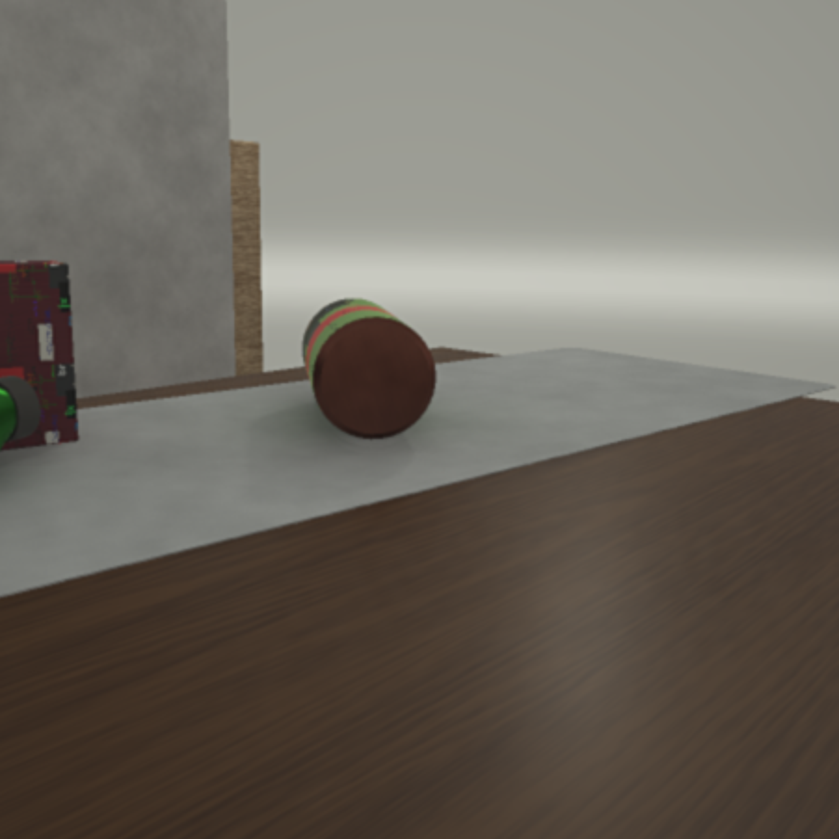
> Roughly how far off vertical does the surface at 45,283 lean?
0°.
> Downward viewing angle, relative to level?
13°.
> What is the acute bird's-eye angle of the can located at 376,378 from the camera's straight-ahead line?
10°.
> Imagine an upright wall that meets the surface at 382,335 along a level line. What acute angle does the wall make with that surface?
2°.
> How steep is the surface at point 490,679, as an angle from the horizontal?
0°.
